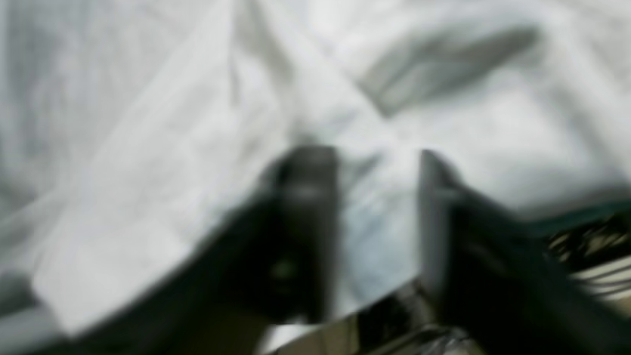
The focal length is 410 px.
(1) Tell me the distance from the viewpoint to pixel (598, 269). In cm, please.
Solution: around 66.9 cm
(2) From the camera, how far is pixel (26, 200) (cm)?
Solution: around 30.6 cm
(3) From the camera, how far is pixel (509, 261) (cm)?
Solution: around 6.9 cm
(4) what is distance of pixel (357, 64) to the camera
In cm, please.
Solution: around 12.5 cm
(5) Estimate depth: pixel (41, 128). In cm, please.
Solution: around 30.7 cm
